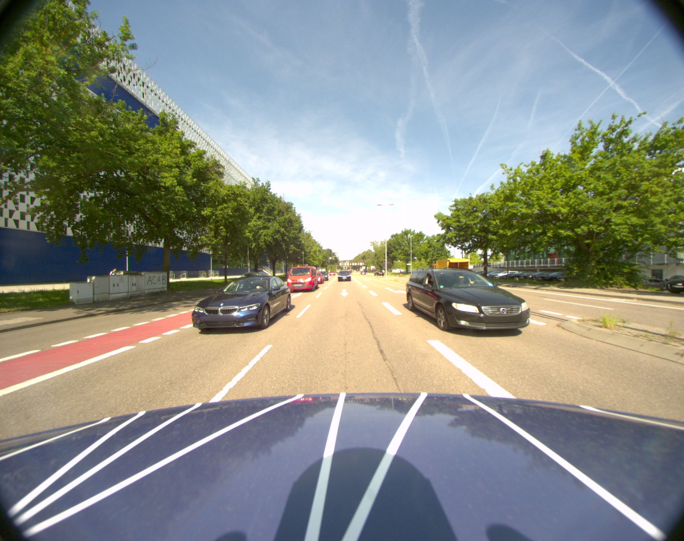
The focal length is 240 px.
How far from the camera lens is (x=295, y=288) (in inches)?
668

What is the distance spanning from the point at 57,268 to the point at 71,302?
60.8 ft

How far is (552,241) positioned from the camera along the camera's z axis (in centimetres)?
2100

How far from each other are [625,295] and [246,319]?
66.9 feet

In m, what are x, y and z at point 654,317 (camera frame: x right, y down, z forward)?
(10.17, 1.46, 7.87)

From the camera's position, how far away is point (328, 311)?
999 centimetres

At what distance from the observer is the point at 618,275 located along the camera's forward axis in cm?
1844

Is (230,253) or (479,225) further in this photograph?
(230,253)

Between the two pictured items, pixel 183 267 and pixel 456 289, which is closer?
pixel 456 289

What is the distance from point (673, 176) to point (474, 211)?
1688cm

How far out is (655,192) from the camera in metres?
13.6

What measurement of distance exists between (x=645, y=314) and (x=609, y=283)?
13.2m

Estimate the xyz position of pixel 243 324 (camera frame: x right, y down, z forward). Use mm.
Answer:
(-2432, 1243, 5859)

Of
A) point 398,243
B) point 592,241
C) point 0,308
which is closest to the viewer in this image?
point 0,308

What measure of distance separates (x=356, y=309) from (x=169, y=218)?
44.5 feet

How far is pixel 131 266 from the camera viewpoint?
31.6 metres

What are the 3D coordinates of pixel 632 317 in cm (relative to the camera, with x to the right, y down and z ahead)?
(954, 145, 792)

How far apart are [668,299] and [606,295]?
2224mm

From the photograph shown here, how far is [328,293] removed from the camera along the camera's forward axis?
1705 cm

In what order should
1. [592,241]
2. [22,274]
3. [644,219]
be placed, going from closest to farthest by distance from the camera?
[644,219]
[592,241]
[22,274]

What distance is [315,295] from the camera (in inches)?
635

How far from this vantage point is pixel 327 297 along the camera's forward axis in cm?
1456
